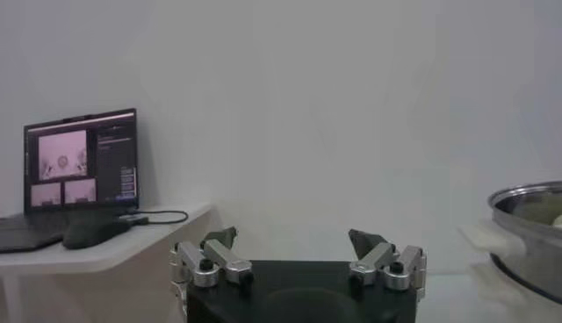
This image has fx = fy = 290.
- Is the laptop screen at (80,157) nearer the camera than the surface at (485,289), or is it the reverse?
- The surface at (485,289) is closest.
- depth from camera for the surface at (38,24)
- The surface at (38,24) sits about 768 millimetres away.
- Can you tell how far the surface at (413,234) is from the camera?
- 641 millimetres or so.
